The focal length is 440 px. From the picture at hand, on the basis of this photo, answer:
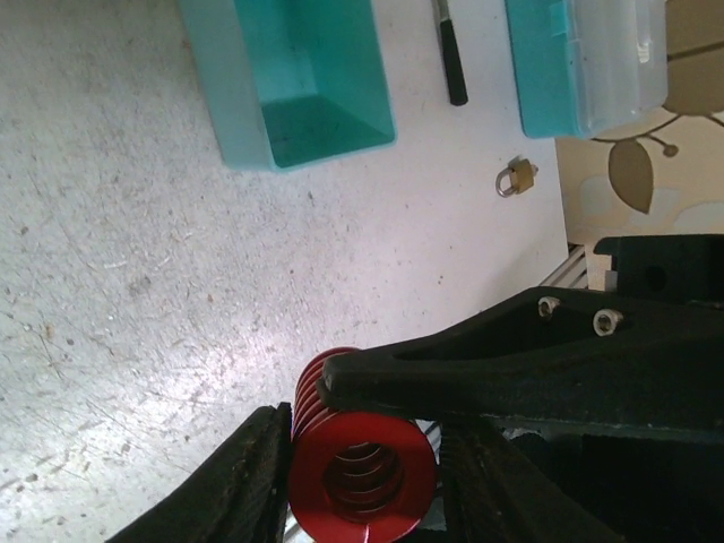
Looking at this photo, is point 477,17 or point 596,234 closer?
point 477,17

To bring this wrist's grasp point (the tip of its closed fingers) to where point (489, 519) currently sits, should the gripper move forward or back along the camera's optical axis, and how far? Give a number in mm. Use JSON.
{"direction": "back", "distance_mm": 26}

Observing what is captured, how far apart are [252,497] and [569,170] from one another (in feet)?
2.392

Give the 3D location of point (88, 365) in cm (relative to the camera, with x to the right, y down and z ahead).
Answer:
(-16.6, 5.3, 25.9)

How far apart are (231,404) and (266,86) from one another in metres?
0.234

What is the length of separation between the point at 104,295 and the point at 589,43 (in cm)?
51.7

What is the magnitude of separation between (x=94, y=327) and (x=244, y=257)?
10.5cm

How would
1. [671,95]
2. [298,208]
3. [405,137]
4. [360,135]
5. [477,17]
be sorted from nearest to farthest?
1. [360,135]
2. [298,208]
3. [405,137]
4. [477,17]
5. [671,95]

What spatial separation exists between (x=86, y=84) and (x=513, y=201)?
0.463 meters

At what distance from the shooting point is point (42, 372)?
244 millimetres

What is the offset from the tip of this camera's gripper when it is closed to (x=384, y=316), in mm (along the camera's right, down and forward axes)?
(13, 4, 326)

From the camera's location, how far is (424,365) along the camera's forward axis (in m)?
0.093

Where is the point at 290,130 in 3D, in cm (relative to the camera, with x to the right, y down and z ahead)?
(-6.0, -11.1, 33.5)

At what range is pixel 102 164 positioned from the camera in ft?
0.841

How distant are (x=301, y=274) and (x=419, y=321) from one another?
0.507 ft

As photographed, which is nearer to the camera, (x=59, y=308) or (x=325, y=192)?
(x=59, y=308)

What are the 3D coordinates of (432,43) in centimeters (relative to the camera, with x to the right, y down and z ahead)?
(6.3, -23.2, 43.5)

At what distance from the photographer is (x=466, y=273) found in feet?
1.654

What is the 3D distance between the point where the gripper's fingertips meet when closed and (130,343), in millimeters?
233

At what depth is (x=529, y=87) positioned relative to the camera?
529mm

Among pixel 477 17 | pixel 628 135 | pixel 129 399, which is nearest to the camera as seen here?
pixel 129 399

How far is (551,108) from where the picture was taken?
518 millimetres

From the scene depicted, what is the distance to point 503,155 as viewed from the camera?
53.8 cm

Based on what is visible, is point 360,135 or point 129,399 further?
point 360,135

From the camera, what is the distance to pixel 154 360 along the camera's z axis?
11.17 inches

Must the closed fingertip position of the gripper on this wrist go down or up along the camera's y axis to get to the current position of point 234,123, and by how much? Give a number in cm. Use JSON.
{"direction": "up", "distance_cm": 12.7}

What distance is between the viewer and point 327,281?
0.372m
